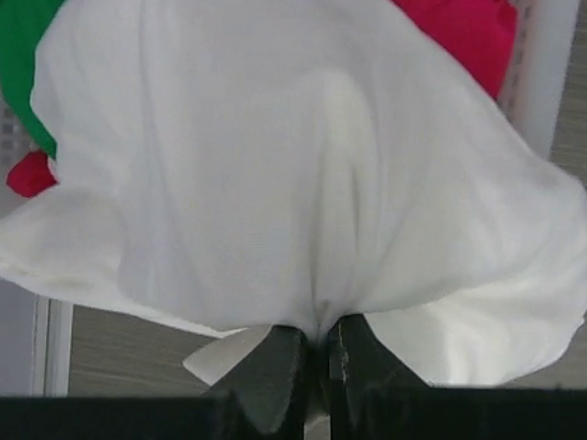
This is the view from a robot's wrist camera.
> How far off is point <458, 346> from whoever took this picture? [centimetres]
14.9 centimetres
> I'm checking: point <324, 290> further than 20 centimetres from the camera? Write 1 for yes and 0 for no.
0
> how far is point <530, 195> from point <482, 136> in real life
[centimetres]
2.1 centimetres
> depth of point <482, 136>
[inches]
5.8 inches
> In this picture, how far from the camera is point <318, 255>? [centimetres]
14.1 centimetres
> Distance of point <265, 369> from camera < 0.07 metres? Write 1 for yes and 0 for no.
0
